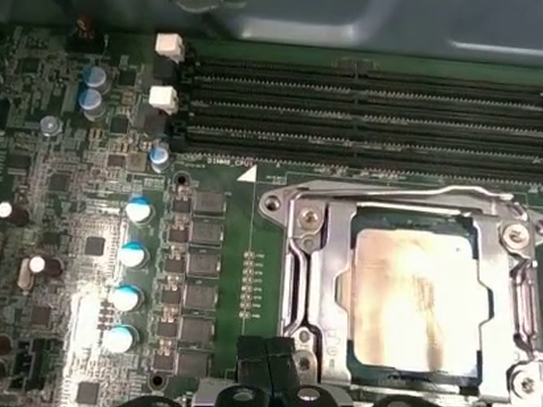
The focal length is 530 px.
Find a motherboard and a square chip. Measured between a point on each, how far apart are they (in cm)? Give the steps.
Motherboard: at (144, 253), depth: about 17.0 cm
Square chip: at (200, 297), depth: about 16.7 cm
Difference in the image plane: about 2.3 cm
Depth difference = 17.0 - 16.7 = 0.3 cm
Distance = sqrt(difference in the image plane^2 + depth difference^2) = sqrt(2.3^2 + 0.3^2) = 2.3 cm
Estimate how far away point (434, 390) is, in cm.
16.1
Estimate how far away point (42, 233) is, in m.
0.179
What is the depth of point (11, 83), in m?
0.195
